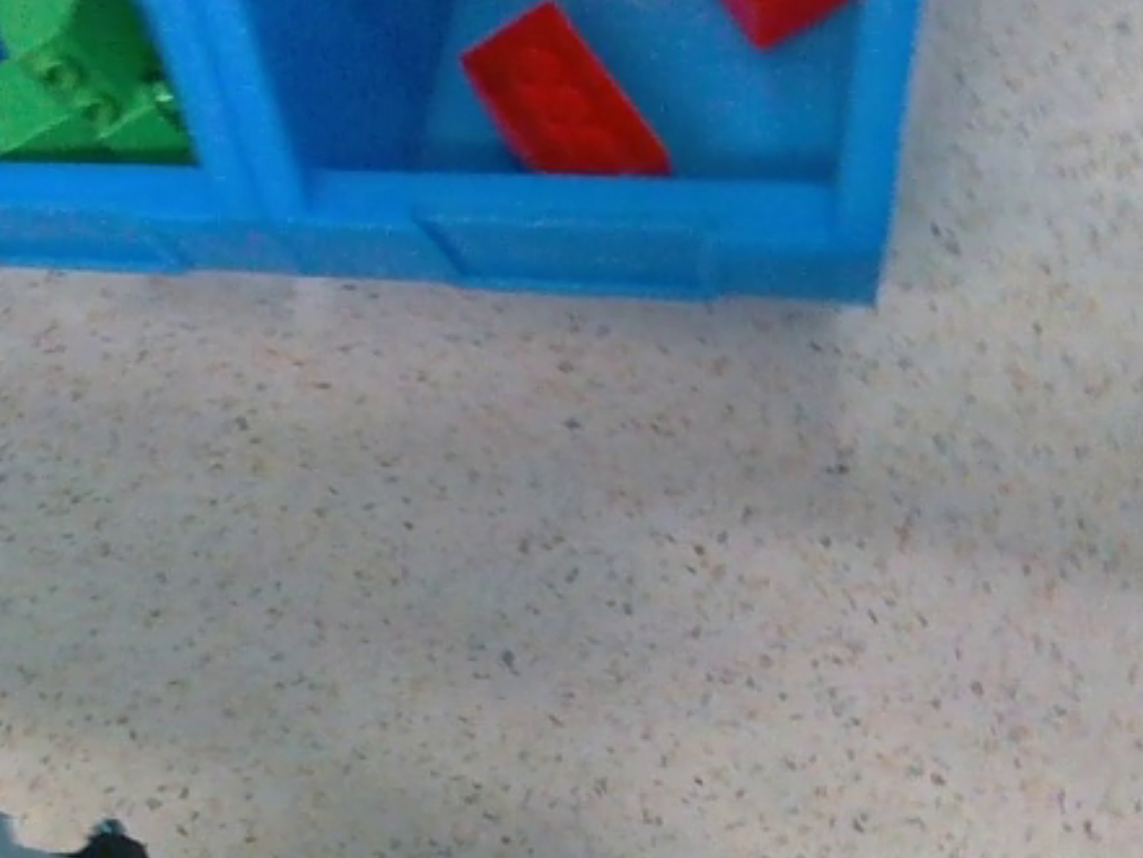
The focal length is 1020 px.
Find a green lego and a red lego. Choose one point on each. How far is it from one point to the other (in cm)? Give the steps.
Green lego: at (79, 94), depth ≈ 28.5 cm
Red lego: at (558, 107), depth ≈ 28.0 cm
Offset across the image ≈ 13.6 cm
Depth offset = 28.5 - 28.0 = 0.5 cm
Straight-line distance = √(offset across the image² + depth offset²) = √(13.6² + 0.5²) = 13.6 cm
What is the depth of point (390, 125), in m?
0.287
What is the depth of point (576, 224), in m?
0.239
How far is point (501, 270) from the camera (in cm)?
26.7
